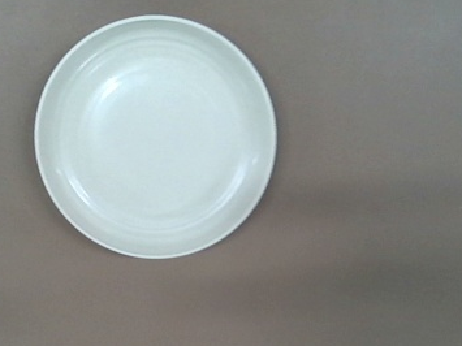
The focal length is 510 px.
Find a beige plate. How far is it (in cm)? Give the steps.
Location: (156, 137)
Endpoints: (34, 137), (276, 137)
Apparent size = 276 - 34 = 242 px
Actual size ≈ 20.0 cm
Depth = focal length × actual size / apparent size = 510 × 20.0 / 242 = 42.1 cm
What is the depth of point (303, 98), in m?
0.43
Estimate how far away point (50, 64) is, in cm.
42.1
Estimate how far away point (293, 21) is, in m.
0.41
